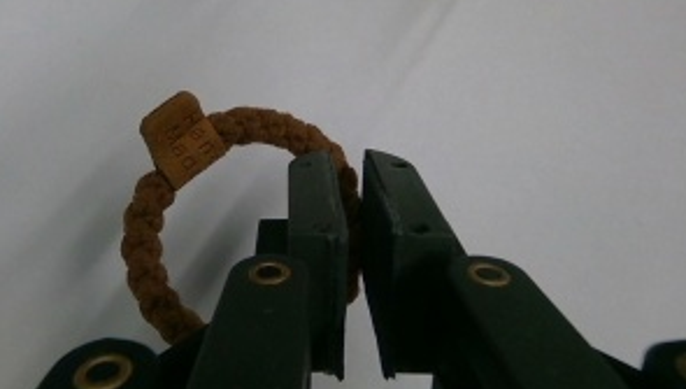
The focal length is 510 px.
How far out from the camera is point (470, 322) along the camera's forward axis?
6.6cm

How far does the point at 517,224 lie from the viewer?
0.554ft

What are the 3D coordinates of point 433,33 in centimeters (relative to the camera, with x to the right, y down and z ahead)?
(3.3, -5.9, 18.5)

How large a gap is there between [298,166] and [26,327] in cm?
8.8

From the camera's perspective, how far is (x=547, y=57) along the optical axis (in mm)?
195

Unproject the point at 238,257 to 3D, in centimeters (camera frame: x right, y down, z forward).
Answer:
(-3.0, 1.8, 14.3)

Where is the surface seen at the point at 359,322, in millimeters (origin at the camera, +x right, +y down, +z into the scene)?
(4, 33, 136)

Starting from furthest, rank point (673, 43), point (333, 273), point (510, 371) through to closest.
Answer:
point (673, 43) → point (333, 273) → point (510, 371)

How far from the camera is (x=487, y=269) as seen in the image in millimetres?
75

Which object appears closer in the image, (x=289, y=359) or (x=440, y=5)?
(x=289, y=359)

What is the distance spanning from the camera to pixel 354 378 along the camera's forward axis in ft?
0.463

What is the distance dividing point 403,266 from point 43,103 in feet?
0.402

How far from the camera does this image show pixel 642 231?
0.591 ft

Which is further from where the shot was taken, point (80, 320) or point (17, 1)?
point (17, 1)

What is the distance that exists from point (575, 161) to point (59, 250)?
0.550 feet

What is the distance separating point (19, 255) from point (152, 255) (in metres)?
0.067

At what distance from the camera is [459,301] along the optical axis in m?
0.069

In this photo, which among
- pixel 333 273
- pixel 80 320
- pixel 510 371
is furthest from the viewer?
pixel 80 320

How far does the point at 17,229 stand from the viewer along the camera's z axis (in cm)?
13.0

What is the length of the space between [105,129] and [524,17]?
0.524 ft

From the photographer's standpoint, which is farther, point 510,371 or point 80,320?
point 80,320

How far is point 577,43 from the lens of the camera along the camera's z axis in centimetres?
20.2

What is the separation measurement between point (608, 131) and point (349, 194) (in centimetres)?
13.3
